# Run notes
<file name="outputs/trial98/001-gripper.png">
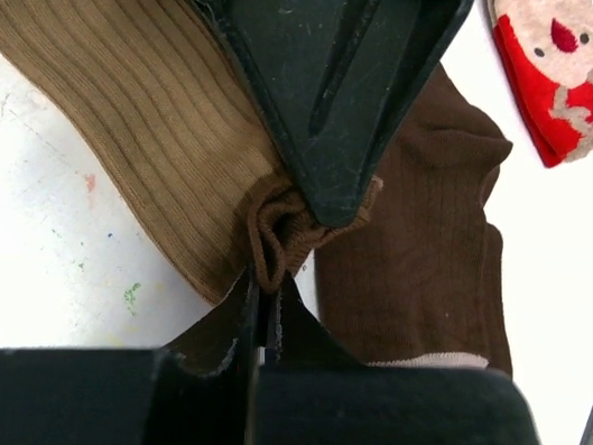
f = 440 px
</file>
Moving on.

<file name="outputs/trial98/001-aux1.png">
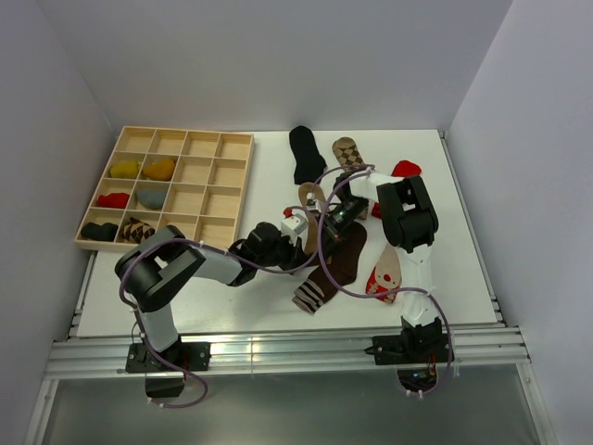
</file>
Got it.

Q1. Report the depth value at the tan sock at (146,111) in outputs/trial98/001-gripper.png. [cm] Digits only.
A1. 15.0

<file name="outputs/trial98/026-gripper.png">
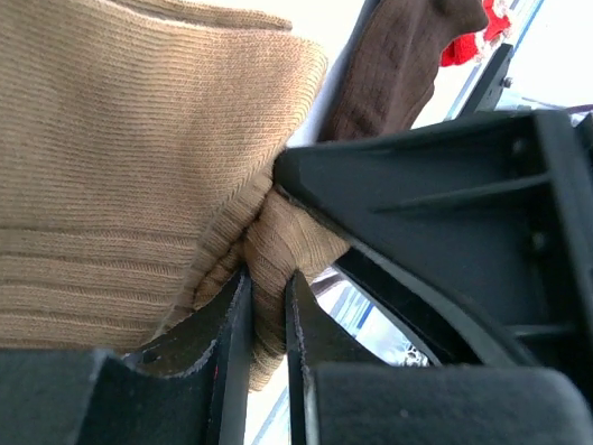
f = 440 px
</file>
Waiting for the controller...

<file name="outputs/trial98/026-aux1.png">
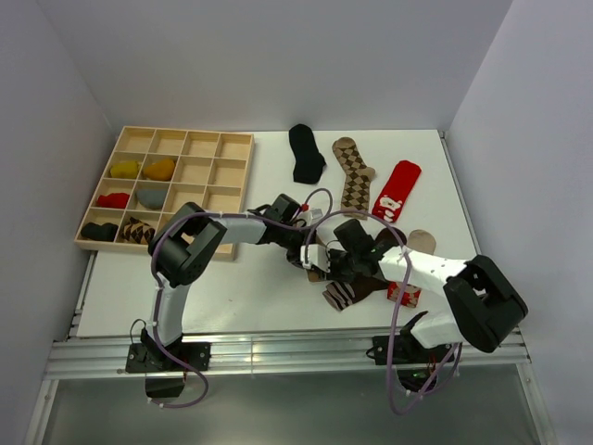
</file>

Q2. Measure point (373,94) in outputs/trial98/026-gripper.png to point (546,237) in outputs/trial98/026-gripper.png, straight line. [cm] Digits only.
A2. 8.9

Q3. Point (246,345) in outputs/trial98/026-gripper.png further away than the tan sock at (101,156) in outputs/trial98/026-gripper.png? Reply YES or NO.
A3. YES.

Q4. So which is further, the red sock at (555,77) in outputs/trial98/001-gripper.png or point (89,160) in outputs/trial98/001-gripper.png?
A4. red sock at (555,77) in outputs/trial98/001-gripper.png

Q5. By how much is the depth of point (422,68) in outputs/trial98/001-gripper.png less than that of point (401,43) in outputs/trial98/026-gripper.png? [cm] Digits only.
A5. 6.2

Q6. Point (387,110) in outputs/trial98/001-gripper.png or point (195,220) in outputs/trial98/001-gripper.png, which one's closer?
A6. point (387,110) in outputs/trial98/001-gripper.png

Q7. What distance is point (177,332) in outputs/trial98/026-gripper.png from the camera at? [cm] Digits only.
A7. 8.9

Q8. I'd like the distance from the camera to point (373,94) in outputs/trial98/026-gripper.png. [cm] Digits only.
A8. 17.6

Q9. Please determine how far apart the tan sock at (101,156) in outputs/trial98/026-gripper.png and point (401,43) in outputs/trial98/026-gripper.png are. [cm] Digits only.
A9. 13.5

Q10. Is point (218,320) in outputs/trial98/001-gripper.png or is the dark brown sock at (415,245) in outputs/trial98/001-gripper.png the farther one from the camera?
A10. dark brown sock at (415,245) in outputs/trial98/001-gripper.png

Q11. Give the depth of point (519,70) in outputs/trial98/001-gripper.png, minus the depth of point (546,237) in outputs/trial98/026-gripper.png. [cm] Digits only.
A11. 11.2

